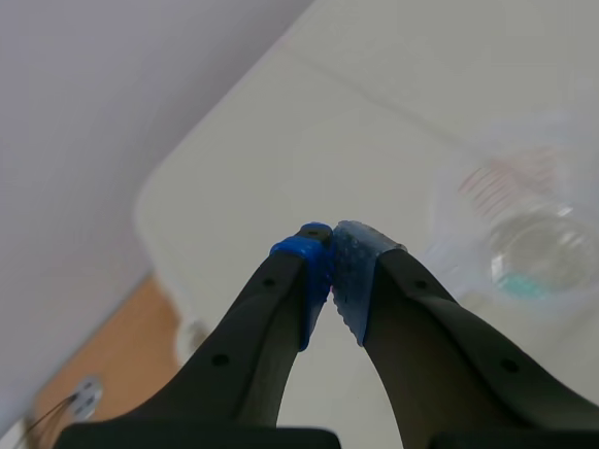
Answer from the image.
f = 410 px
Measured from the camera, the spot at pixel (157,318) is 713 mm away.
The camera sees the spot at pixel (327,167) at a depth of 373 mm.
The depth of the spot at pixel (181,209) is 448 mm.
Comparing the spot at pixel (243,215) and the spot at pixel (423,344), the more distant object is the spot at pixel (243,215).
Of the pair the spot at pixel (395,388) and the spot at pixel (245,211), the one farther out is the spot at pixel (245,211).
